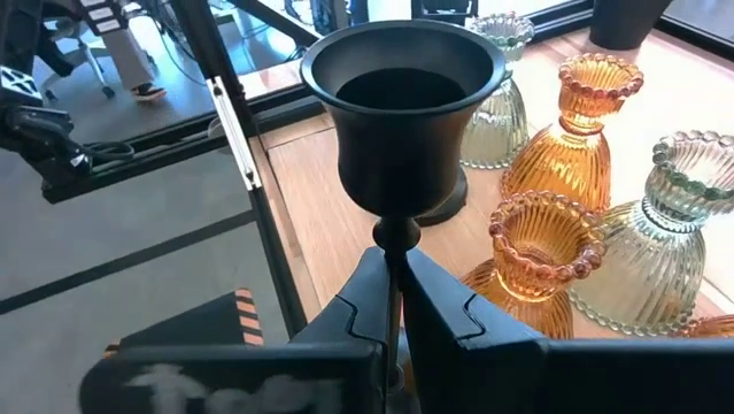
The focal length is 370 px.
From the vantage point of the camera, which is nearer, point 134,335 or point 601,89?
point 601,89

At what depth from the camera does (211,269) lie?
1.46 metres

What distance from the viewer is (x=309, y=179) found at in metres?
0.29

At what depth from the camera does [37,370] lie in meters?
1.26

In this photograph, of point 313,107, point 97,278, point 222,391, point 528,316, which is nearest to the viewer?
point 222,391

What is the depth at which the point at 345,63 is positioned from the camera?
94 millimetres

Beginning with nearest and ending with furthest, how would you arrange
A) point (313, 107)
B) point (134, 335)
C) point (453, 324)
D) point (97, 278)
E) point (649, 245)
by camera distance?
point (453, 324)
point (649, 245)
point (313, 107)
point (134, 335)
point (97, 278)

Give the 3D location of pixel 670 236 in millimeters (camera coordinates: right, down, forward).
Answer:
(138, 13, 169)

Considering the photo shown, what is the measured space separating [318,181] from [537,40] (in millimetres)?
573

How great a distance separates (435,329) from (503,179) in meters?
0.21

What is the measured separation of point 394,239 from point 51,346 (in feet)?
5.67

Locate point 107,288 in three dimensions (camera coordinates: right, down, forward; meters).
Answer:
(-1.014, 0.317, 1.449)

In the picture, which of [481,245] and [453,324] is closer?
[453,324]

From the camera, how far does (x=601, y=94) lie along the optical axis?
184mm

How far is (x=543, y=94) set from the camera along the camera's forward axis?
56.4cm

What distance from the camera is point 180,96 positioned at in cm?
220.3

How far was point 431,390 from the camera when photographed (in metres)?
0.08

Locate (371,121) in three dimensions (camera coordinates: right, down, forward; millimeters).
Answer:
(1, -17, 74)

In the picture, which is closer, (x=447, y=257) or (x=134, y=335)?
(x=447, y=257)

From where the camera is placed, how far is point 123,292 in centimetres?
142.4

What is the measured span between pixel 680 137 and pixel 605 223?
52 mm

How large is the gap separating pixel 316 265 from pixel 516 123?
0.17m

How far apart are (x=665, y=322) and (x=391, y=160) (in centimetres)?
19.1
